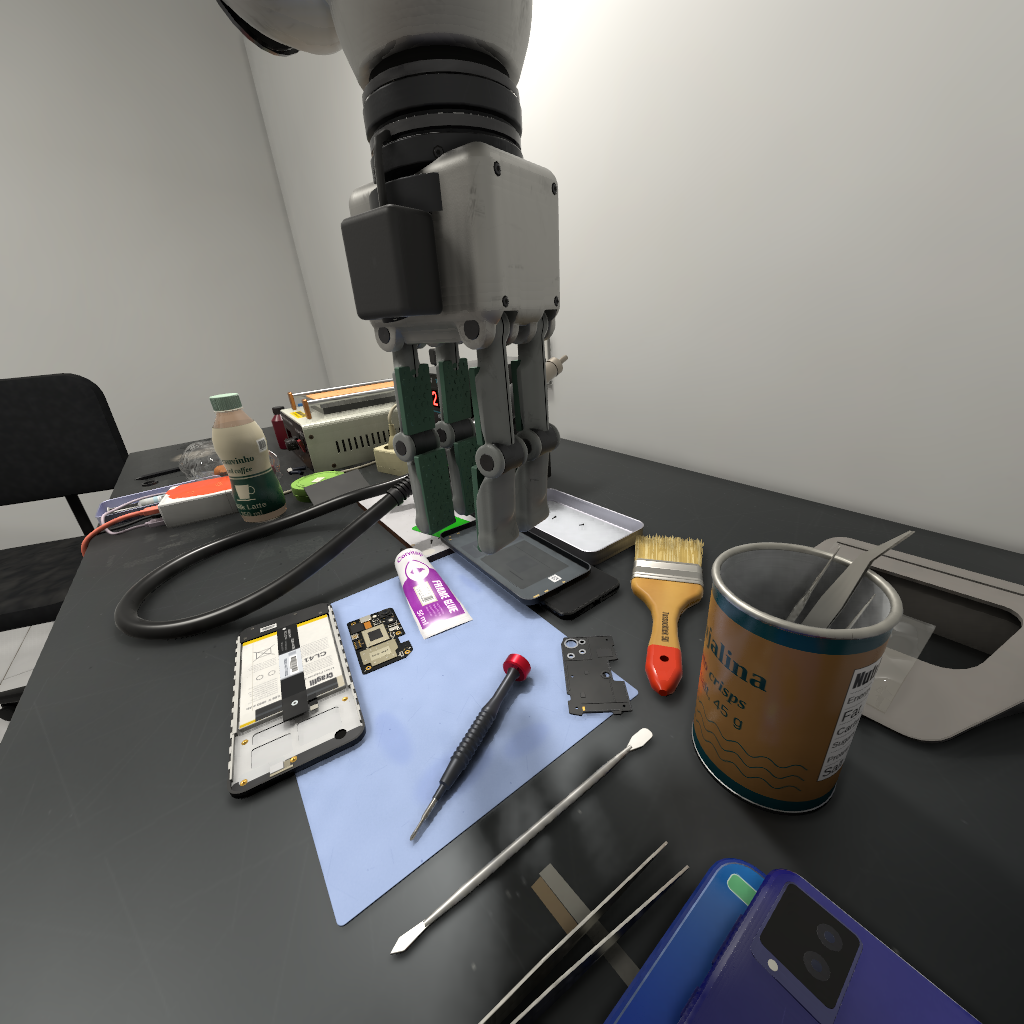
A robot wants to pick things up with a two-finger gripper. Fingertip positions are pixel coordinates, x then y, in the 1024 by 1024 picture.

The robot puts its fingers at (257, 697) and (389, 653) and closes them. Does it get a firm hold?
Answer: No

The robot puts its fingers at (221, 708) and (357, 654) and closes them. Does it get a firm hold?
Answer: Yes

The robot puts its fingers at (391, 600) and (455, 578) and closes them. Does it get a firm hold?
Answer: Yes

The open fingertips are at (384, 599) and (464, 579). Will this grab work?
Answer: Yes

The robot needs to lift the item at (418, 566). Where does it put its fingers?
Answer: [[394, 602], [456, 581]]

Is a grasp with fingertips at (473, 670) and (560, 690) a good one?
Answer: Yes

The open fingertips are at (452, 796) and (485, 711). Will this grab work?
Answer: No

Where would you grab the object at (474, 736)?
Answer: [[453, 731], [501, 750]]

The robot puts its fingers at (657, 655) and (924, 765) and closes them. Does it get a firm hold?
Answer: No

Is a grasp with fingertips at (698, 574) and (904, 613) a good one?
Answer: Yes

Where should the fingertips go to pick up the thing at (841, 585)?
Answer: [[690, 571], [931, 634]]

